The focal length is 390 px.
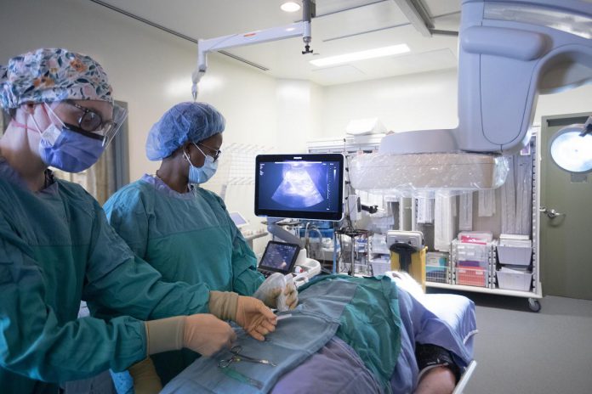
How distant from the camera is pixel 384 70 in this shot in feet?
15.6

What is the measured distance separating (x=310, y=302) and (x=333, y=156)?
922mm

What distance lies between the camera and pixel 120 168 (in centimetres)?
314

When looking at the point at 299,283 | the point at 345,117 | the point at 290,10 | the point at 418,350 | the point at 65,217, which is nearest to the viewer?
the point at 65,217

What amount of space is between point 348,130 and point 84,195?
3612 mm

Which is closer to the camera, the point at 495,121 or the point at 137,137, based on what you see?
the point at 495,121

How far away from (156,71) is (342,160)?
2136mm

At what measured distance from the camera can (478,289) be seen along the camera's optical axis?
3.97 meters

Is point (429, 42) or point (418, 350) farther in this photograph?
point (429, 42)

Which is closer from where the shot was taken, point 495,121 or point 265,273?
point 495,121

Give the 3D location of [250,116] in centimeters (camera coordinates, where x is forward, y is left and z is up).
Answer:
(462, 54, 95)

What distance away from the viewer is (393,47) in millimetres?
3967

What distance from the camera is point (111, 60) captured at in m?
3.02

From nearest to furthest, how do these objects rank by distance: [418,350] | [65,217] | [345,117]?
[65,217] → [418,350] → [345,117]

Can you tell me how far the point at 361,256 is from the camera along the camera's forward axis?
449 cm

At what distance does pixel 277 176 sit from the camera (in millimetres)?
2330

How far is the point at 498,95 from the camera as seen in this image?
0.75 m

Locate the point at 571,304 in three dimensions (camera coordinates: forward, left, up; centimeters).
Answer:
(404, -283, -111)

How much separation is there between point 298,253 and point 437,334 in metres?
1.02

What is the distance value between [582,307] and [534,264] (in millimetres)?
748

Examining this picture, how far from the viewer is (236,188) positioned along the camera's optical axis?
4.36 meters

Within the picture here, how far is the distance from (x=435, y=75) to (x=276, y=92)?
1.98 m

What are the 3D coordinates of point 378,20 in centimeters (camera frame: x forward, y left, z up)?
(324, -68, 146)
